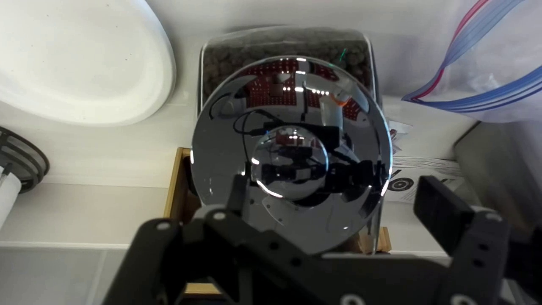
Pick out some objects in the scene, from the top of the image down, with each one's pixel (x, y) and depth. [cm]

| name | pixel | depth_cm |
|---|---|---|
| clear plastic container | [350, 51] | 23.6 |
| white plate | [93, 62] | 31.9 |
| clear ziplock bag | [490, 70] | 32.5 |
| shiny metal lid | [313, 144] | 19.7 |
| white paper roll | [10, 187] | 41.9 |
| wooden box | [181, 204] | 44.7 |

